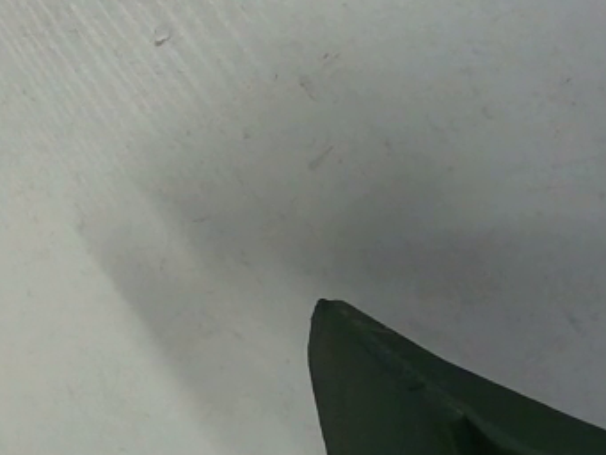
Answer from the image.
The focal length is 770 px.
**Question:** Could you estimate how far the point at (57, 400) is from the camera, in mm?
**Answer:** 231

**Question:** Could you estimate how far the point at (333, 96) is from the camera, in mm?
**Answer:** 143

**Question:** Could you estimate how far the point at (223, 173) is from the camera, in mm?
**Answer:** 162

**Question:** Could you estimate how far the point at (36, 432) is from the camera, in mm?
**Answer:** 246

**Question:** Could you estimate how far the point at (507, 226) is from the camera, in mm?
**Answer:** 143

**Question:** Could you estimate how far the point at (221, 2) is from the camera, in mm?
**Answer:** 143

